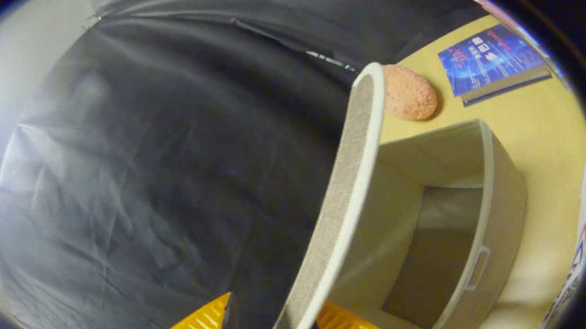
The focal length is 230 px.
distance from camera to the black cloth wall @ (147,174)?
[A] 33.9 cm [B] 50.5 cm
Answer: B
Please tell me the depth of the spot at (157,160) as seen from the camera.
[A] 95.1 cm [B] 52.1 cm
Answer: B
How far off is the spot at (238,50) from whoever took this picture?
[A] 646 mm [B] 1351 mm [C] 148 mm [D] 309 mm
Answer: A
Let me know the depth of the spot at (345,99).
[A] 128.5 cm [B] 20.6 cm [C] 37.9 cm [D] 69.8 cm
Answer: D
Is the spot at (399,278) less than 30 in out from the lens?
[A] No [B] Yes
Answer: B
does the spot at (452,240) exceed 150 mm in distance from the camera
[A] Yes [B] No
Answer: A
